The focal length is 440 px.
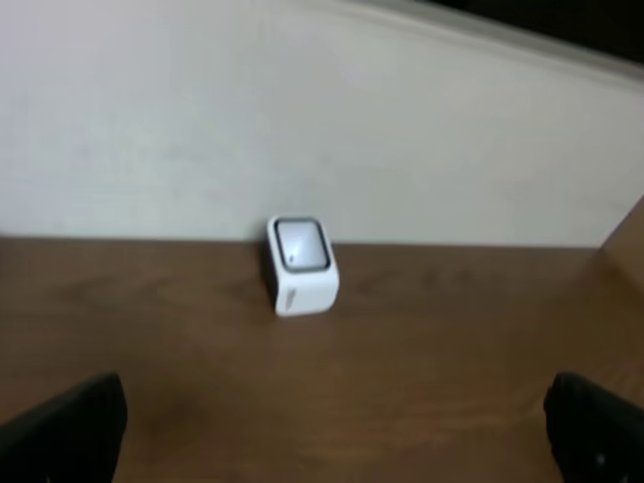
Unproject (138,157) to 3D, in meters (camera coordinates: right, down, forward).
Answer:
(-0.229, -0.105, 0.548)

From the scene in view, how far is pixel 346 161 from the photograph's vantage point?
64.4 centimetres

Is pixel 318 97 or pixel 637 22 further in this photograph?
pixel 637 22

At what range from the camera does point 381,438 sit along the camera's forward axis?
50.2cm

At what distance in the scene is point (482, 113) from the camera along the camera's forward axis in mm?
654

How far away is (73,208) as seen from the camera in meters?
0.569

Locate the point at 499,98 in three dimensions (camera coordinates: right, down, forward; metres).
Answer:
(0.267, -0.215, 0.647)

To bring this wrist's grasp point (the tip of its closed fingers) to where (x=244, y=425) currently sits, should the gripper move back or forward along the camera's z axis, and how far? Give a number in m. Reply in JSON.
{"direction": "forward", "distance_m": 0.374}

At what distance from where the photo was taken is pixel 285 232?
1.979ft

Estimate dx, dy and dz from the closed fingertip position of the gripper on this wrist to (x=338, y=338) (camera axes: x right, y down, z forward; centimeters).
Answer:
(2.2, 9.9, 50.2)

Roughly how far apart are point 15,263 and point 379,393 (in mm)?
479

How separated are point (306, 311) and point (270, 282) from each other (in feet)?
0.215

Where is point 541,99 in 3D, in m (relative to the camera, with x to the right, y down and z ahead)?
(0.343, -0.222, 0.671)

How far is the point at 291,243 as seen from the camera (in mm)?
600

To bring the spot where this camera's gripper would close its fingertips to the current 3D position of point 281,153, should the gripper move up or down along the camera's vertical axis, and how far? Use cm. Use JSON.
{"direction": "up", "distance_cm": 15.5}

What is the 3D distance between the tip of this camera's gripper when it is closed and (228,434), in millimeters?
412

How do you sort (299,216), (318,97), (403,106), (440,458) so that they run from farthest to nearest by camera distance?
(299,216) > (403,106) > (318,97) > (440,458)

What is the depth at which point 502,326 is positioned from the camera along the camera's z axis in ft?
2.335

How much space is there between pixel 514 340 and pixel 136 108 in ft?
2.102

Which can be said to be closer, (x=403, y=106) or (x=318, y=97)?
(x=318, y=97)

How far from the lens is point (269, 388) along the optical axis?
0.510 meters

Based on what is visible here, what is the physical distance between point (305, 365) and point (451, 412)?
199 millimetres

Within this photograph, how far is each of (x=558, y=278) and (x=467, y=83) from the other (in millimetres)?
486

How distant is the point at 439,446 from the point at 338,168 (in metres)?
0.394

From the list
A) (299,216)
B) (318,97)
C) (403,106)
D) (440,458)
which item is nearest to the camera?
(440,458)

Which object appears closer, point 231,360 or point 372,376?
point 231,360

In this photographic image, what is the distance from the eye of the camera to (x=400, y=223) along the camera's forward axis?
76.5 centimetres
